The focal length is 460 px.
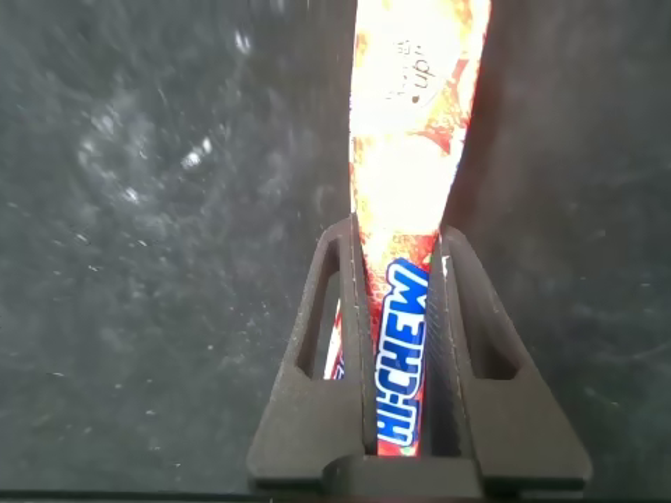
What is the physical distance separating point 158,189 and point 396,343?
89 mm

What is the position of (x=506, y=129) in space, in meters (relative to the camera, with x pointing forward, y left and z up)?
(0.131, -0.050, 0.036)

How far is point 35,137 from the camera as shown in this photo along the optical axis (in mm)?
148

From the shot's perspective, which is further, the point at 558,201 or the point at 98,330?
the point at 98,330

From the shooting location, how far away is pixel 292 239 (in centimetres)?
14.4

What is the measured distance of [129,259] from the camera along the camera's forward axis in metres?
0.152

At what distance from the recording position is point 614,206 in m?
0.131

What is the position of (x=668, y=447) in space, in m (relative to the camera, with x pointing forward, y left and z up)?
(0.141, -0.109, -0.064)

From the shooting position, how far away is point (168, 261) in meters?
0.150

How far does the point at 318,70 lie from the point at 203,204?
54 mm

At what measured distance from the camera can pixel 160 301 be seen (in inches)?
6.03

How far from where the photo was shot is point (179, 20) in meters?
0.136

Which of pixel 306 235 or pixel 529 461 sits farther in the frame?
pixel 306 235

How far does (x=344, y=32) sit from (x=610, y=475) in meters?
0.165

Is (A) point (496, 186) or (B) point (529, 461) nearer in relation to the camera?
(B) point (529, 461)

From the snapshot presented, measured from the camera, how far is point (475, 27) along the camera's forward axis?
10.0cm

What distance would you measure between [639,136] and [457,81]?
0.065 m

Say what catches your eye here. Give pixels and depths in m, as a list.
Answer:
- hi-chew candy stick (410,154): 0.105 m
